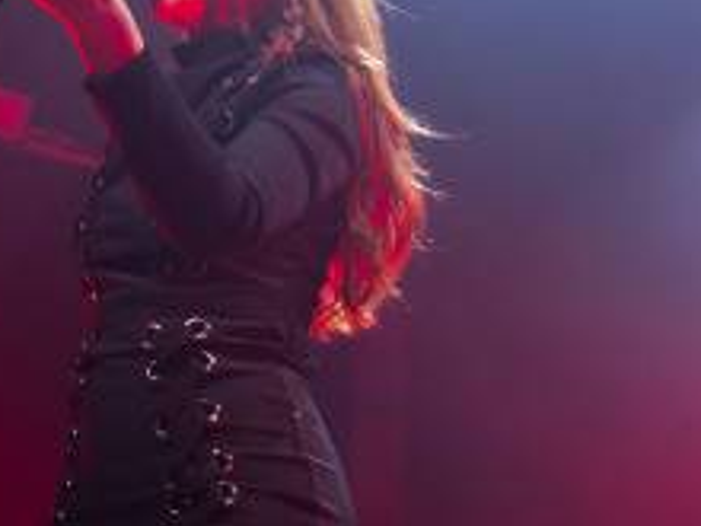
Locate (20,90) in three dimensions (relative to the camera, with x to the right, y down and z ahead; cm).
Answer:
(-93, -49, 528)

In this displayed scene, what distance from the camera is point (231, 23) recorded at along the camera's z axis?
64.4 inches

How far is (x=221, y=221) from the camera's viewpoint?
133cm

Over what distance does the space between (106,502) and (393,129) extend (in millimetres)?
422

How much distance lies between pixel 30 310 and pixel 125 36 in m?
4.03

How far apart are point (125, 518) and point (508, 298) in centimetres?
467

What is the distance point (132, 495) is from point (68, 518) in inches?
2.7

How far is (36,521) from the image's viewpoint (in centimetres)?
516

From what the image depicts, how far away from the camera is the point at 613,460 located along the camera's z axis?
5938 millimetres

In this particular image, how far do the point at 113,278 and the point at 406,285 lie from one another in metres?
4.49

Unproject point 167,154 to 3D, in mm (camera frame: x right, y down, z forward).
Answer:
(-127, -76, 1300)

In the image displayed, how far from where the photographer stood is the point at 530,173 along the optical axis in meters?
5.92

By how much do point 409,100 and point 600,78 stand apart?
64cm

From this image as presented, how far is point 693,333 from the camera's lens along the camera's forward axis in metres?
5.93

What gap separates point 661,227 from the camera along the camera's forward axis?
594 cm

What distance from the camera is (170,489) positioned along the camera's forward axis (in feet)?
4.47

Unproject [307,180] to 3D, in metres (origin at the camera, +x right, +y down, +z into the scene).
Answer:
(-0.03, -0.06, 1.45)

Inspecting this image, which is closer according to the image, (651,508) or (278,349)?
(278,349)

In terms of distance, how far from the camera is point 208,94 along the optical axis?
61.6 inches
